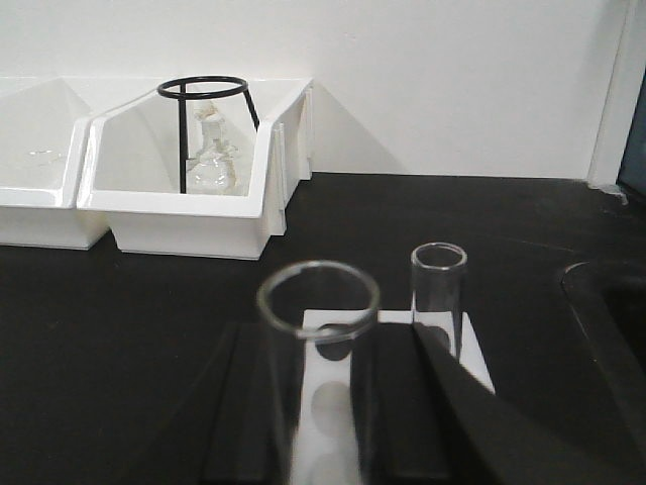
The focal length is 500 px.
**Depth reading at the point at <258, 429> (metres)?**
0.077 m

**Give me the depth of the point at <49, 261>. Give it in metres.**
0.437 m

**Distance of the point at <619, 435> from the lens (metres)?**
0.265 m

